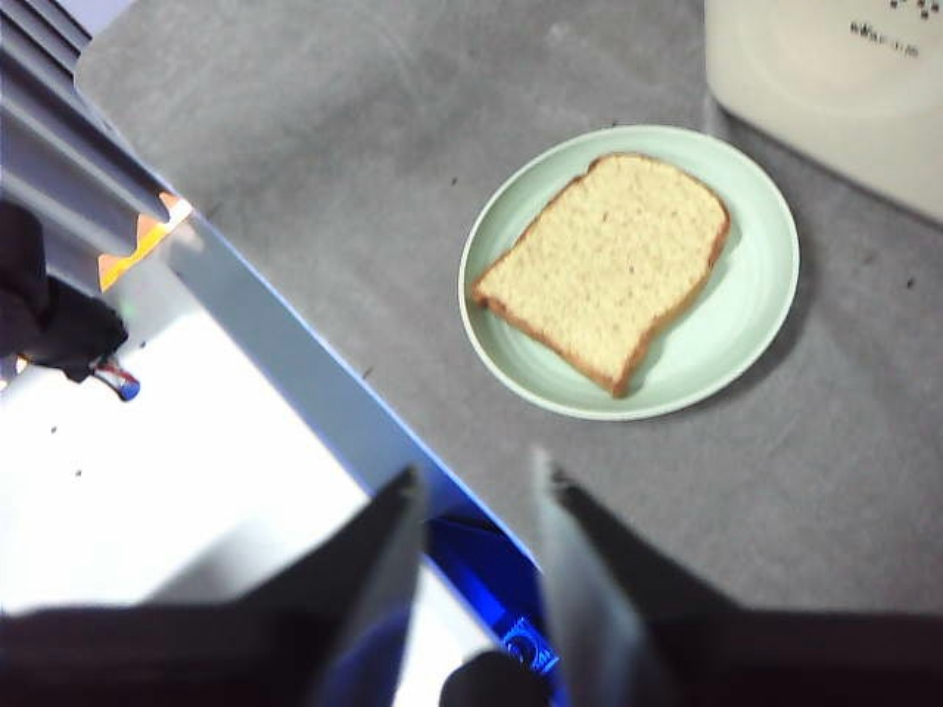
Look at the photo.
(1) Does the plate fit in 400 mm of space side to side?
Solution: Yep.
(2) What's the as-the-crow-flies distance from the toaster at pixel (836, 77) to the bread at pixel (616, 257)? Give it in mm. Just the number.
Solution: 142
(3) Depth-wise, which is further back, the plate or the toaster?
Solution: plate
